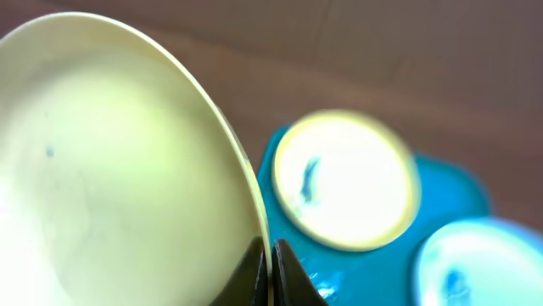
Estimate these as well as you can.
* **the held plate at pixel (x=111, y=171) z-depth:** 4.4 inches
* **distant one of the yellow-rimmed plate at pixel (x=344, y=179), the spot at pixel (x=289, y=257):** the yellow-rimmed plate at pixel (x=344, y=179)
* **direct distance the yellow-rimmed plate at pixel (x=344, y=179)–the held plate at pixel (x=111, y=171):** 12.3 inches
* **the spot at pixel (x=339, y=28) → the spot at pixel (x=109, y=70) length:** 16.9 inches
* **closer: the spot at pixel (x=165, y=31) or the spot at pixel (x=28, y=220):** the spot at pixel (x=28, y=220)
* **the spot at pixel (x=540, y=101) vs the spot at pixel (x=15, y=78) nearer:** the spot at pixel (x=15, y=78)
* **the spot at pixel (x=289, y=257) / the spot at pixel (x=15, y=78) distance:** 5.2 inches
